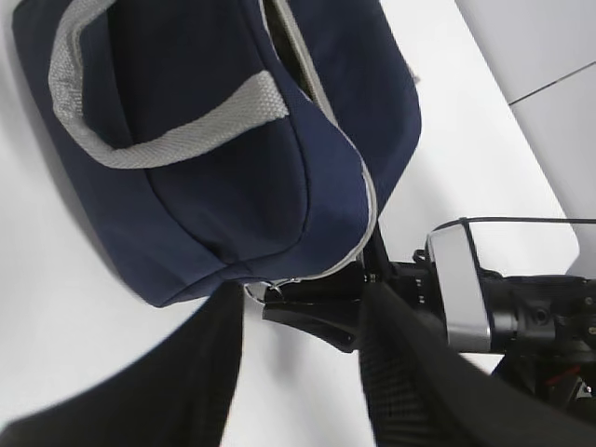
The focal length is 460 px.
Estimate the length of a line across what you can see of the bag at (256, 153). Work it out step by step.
Actual size ~ 23.1 cm
Edge pixels: (60, 153), (412, 153)
Size in the image = 412 - 60 = 352 px
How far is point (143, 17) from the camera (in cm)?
24.1
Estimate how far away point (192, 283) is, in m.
0.294
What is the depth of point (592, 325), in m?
0.266
